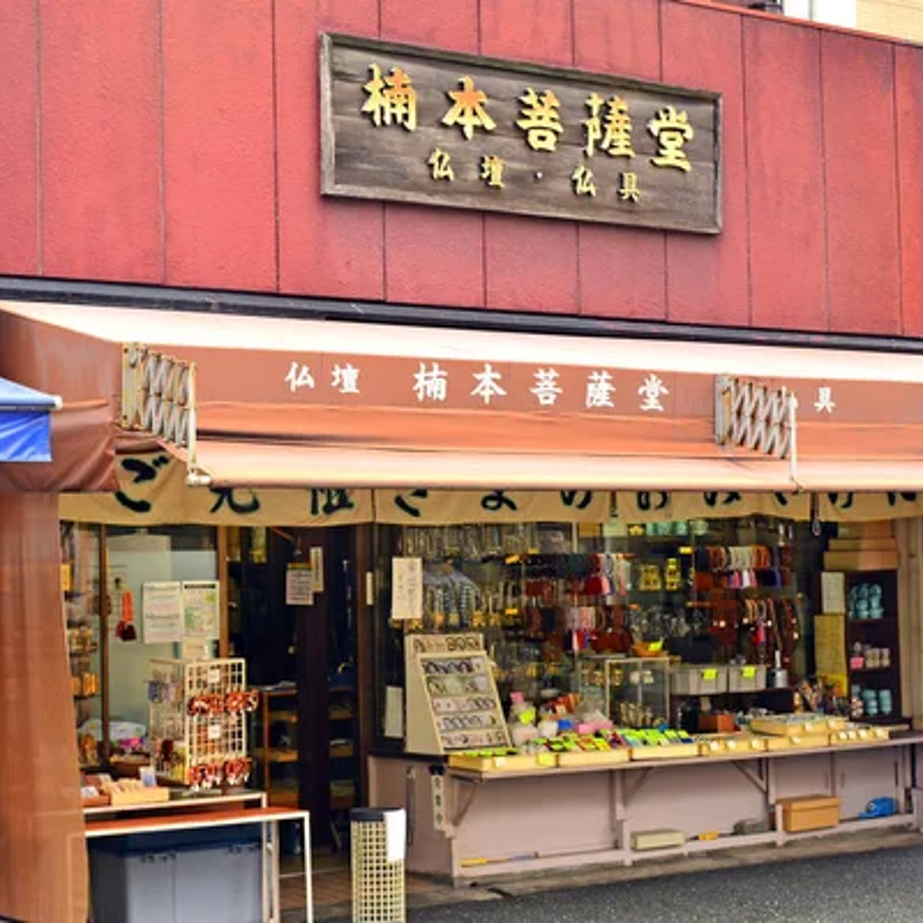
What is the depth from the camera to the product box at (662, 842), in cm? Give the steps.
Edges: (630, 842), (686, 838)
Physical size across the line of sight ≈ 39.7 cm
Size in the image = sqrt((686 - 630)^2 + (842 - 838)^2) = 56 px
Focal length ≈ 1760 px
Depth = focal length * physical size / size in the image = 1760 * 39.7 / 56 = 1247.7 cm
